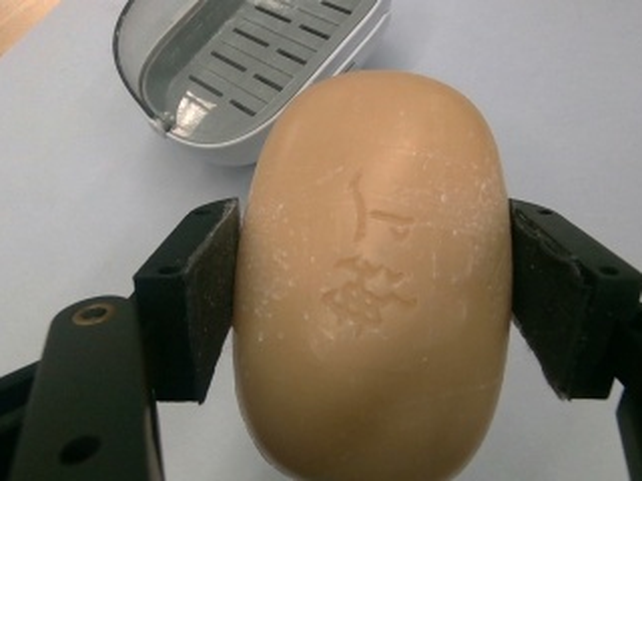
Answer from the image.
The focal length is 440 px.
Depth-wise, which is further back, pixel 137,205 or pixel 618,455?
pixel 137,205
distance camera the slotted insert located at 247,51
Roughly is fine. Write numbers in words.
twenty-one centimetres
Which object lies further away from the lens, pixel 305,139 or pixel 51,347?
pixel 305,139
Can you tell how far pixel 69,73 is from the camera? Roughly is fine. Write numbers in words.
twenty-five centimetres
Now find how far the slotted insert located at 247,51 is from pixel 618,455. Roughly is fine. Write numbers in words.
twenty-five centimetres
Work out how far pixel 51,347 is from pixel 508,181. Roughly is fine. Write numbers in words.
twenty-one centimetres
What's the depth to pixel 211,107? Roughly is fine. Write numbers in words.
nineteen centimetres
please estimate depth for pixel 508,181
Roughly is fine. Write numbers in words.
twenty-one centimetres
